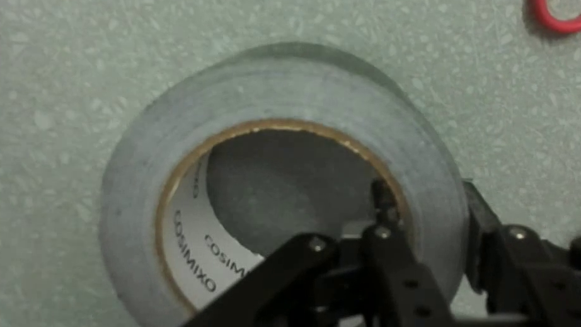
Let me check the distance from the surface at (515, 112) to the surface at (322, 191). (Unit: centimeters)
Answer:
9.2 centimeters
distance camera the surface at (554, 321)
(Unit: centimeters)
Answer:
8.3 centimeters
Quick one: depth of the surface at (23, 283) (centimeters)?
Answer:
23.3 centimeters
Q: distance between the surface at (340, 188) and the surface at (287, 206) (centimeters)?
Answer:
2.6 centimeters
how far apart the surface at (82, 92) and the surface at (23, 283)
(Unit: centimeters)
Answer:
10.2 centimeters
